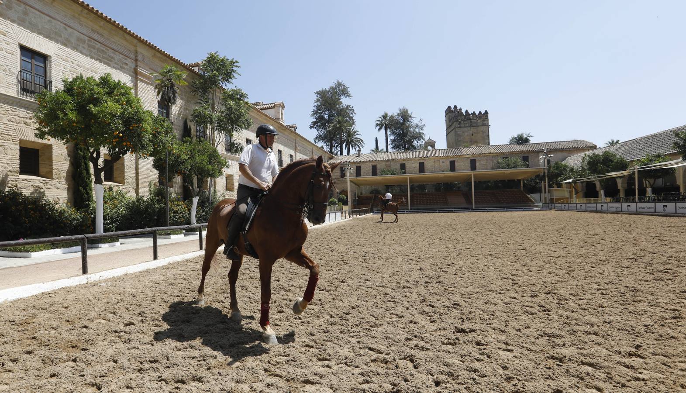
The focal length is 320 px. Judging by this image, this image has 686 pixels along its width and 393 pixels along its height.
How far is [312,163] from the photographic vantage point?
362 cm

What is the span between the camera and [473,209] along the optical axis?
34812 millimetres

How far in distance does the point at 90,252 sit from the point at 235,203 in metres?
5.65

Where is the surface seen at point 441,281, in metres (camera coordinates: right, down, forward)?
(1.66, 1.44, 5.48)

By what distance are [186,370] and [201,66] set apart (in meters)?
22.1

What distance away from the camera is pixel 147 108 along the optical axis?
1678cm

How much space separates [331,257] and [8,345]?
575cm

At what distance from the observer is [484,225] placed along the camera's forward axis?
15.9 meters

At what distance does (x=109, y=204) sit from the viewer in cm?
1347

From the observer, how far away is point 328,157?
5009cm

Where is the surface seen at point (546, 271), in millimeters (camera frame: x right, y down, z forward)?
(3703, 1371, 5902)

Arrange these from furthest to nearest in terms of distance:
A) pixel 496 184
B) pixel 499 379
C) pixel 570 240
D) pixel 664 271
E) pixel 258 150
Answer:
pixel 496 184 > pixel 570 240 > pixel 664 271 > pixel 258 150 > pixel 499 379

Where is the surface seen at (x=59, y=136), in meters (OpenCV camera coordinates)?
(-8.99, -1.92, 10.27)

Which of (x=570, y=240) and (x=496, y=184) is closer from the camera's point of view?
(x=570, y=240)

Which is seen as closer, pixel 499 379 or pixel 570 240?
pixel 499 379

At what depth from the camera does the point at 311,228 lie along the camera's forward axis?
16750 mm

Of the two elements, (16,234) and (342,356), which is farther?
(16,234)

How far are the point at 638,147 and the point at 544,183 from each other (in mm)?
9463

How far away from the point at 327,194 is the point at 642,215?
22.0 m

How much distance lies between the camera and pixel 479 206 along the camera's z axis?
3816 centimetres

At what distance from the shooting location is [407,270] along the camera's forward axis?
641 cm

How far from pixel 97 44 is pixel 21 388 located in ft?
56.0

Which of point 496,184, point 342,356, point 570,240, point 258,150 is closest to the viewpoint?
point 342,356
